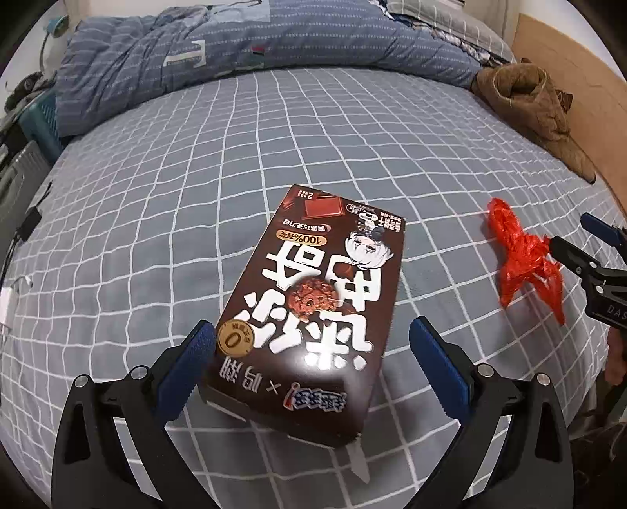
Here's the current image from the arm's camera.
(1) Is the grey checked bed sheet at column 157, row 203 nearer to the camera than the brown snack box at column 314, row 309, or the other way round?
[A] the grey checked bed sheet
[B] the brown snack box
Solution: [B]
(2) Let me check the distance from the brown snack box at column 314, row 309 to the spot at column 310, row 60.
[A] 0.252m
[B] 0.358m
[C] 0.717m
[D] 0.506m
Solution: [C]
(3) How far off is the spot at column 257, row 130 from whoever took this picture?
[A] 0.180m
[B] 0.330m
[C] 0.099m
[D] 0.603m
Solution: [B]
